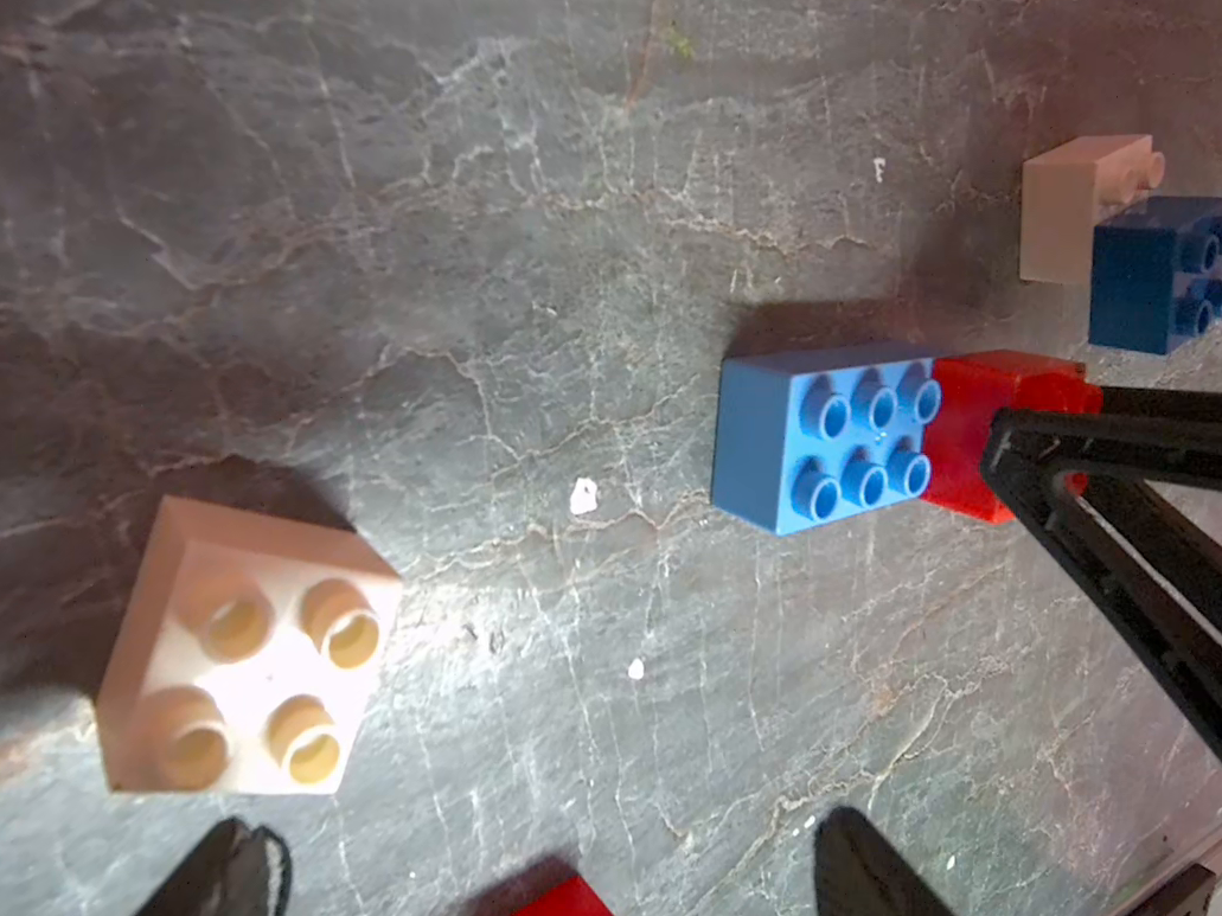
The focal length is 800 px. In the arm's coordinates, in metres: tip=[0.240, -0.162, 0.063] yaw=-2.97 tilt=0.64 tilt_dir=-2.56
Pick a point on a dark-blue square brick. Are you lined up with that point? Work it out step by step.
Dark-blue square brick: pixel (1164, 274)
Where the gripper would land if lowered straight down: (367, 654)
Offset right in the picture ≈ 0.202 m
Offset up in the picture ≈ 0.052 m
Picture right, in the arm's axes = (cos(yaw), sin(yaw)) = (cos(-2.97), sin(-2.97)) = (-0.985, -0.171)
Picture up, in the arm's axes = (-sin(yaw), cos(yaw)) = (0.171, -0.985)
Move = offset right × picture right + offset up × picture up = 0.202 × (-0.985, -0.171) + 0.052 × (0.171, -0.985) = (-0.190, -0.086) m
Goal = tip + move = (0.240, -0.162) + (-0.190, -0.086) = (0.050, -0.248) m
Length of the move = √((-0.190)² + (-0.086)²) = 0.209 m
Lined up (within 0.02 m)? 0.209 ≥ 0.02, so no
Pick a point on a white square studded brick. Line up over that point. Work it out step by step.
White square studded brick: pixel (245, 651)
Where the gripper would land if lowered straight down: (367, 654)
Offset right in the picture ≈ -0.024 m
Offset up in the picture ≈ 0.018 m
Picture right, in the arm's axes = (cos(yaw), sin(yaw)) = (cos(-2.97), sin(-2.97)) = (-0.985, -0.171)
Picture up, in the arm's axes = (-sin(yaw), cos(yaw)) = (0.171, -0.985)
Move = offset right × picture right + offset up × picture up = -0.024 × (-0.985, -0.171) + 0.018 × (0.171, -0.985) = (0.027, -0.014) m
Goal = tip + move = (0.240, -0.162) + (0.027, -0.014) = (0.267, -0.176) m
Length of the move = √(0.027² + (-0.014)²) = 0.030 m
Lined up before moving (within 0.02 m)? 0.030 ≥ 0.02, so no
